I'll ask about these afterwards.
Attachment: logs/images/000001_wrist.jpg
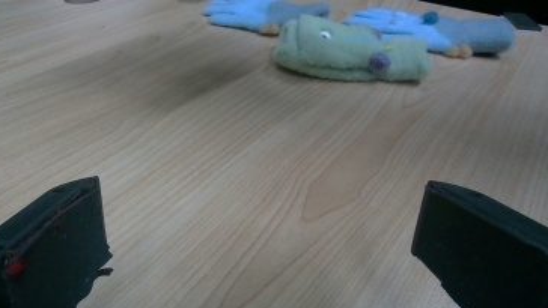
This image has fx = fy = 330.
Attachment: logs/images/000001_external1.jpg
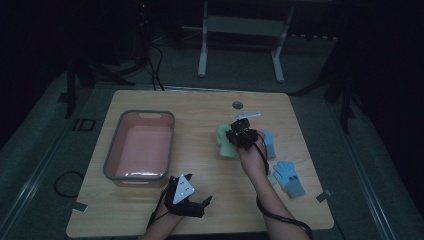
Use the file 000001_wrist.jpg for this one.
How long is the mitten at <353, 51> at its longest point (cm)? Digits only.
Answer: 11.4
